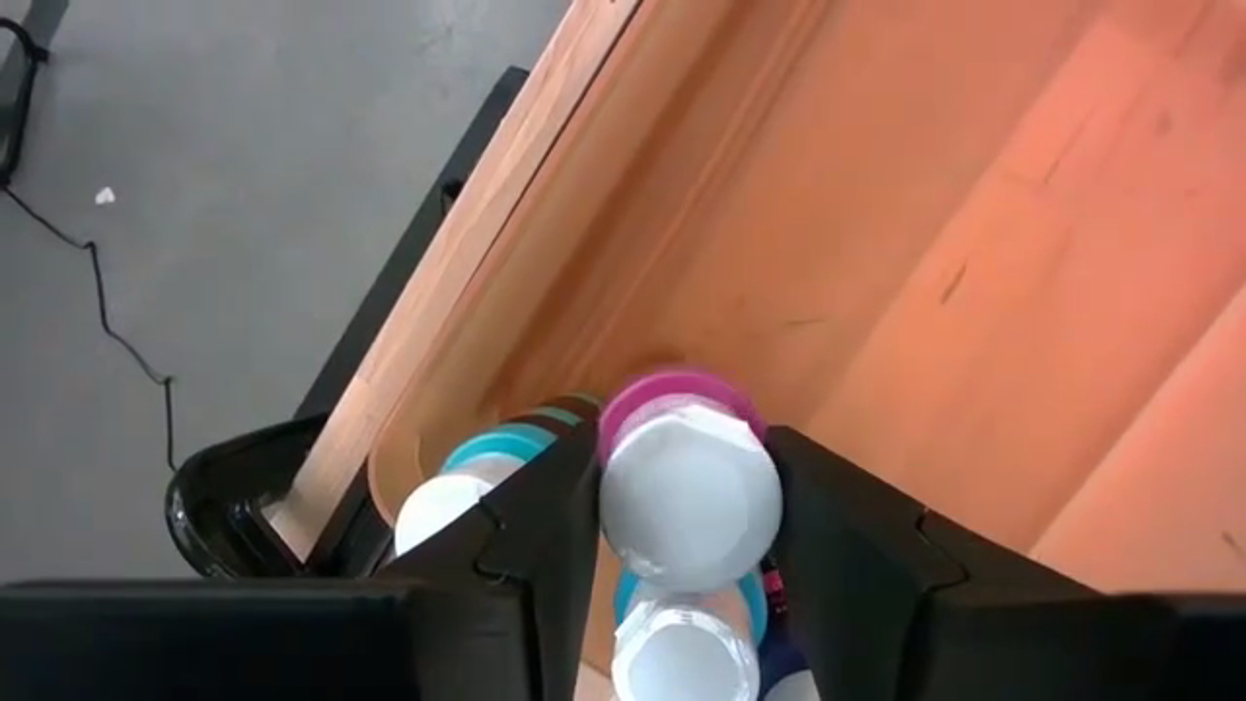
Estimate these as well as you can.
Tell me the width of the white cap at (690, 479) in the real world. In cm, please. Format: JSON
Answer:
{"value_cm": 2.6}
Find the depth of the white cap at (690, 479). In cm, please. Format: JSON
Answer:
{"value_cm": 9.0}
